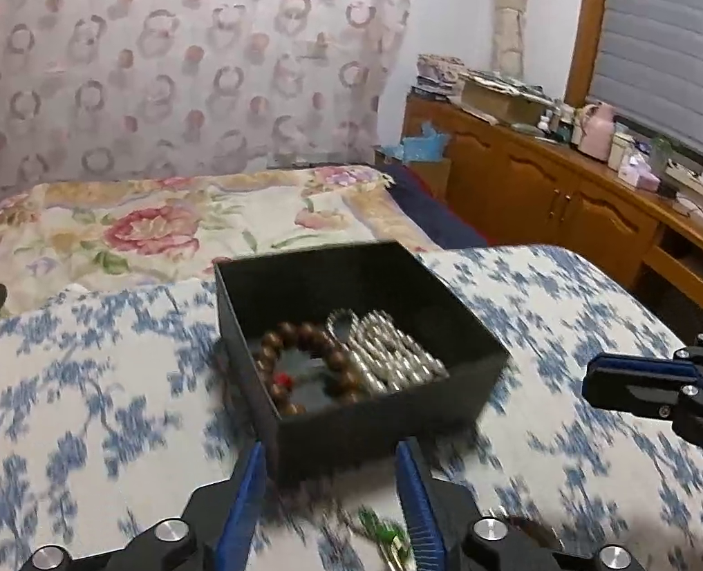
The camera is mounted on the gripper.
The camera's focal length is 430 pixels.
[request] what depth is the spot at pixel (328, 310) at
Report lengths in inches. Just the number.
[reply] 11.7
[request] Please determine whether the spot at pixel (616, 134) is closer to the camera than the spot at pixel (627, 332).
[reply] Nope
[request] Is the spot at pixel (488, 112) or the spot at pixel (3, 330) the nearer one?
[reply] spot at pixel (3, 330)
